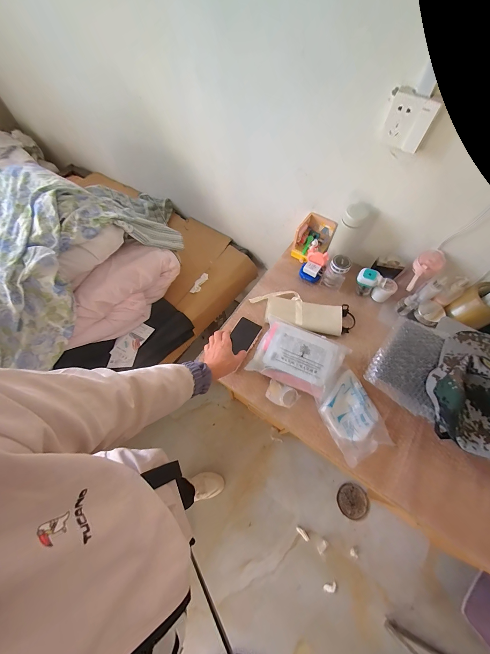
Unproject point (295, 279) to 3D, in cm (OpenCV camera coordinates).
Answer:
(17.3, -16.5, 85.6)

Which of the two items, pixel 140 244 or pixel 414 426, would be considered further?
pixel 140 244

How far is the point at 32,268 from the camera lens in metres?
0.69

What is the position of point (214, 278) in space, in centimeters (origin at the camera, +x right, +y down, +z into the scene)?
(-13.5, -21.2, 108.1)

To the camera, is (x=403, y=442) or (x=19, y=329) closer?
(x=403, y=442)

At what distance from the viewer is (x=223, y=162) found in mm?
1002

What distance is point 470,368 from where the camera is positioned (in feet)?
1.77

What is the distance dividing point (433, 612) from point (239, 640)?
2.636ft

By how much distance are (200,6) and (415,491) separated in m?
1.20

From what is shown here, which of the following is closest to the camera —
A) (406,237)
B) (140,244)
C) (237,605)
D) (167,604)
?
(167,604)

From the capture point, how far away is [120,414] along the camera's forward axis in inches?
12.94

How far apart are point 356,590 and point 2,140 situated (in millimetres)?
2673

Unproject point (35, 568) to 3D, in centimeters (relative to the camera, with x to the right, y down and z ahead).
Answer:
(-13.8, 15.9, 16.3)

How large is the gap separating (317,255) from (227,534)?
1.27 meters

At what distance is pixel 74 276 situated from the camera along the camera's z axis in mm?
803

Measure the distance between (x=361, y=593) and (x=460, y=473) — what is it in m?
0.94

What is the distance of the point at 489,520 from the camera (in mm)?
556

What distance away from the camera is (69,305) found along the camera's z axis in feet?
2.50

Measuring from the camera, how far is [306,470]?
124.3cm

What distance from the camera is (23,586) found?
0.16 meters

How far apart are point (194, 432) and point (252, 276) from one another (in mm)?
887

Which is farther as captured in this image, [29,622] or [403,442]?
[403,442]

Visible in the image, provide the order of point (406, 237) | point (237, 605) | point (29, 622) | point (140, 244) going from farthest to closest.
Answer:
point (237, 605)
point (140, 244)
point (406, 237)
point (29, 622)
